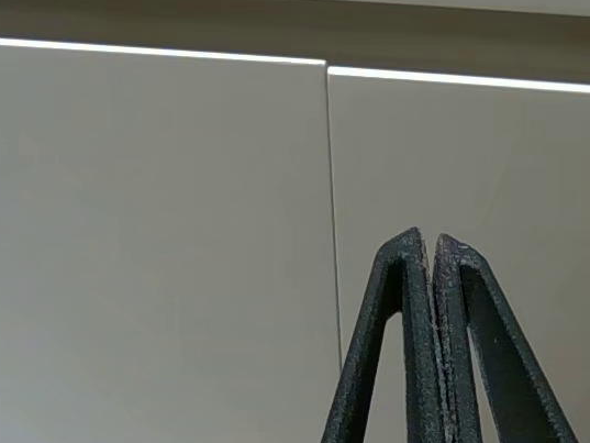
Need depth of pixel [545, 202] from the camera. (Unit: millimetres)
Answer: 287 millimetres from the camera.
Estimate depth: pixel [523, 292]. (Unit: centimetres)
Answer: Pixel [523, 292] sits about 32.0 centimetres away.
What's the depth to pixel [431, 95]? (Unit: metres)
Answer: 0.269 metres, roughly.
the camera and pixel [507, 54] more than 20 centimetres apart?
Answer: yes
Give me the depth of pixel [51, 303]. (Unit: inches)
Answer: I'd say 15.6 inches.
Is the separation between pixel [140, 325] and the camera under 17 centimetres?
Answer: no
